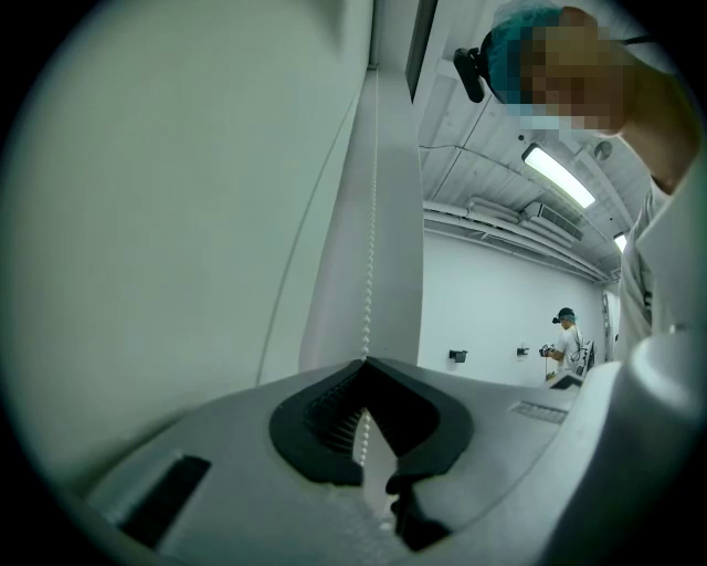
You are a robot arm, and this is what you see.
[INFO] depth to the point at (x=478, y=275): 1.9 metres.
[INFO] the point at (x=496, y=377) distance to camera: 1.6 metres.
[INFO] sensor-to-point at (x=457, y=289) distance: 1.9 metres.
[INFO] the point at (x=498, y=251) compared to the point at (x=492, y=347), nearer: The point at (x=492, y=347).
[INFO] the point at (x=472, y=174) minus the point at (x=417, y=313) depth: 1.2 metres.
